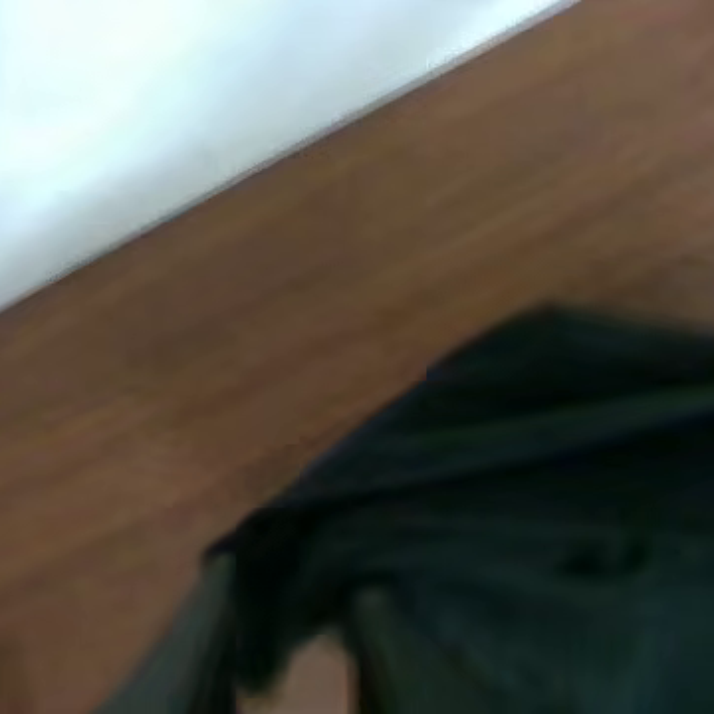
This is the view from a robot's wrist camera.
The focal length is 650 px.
How much left-right adjustment before the fingers are lined up with the dark fabric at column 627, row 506 in inches? Use a full sentence.

The left-right offset of the dark fabric with respect to the end effector is 5.7 inches right.

How far past the fingertips, in the pointing direction, is the dark fabric in inches? Use a full sentence.

The fingertips would draw level with the dark fabric after a forward move of 6.1 inches.

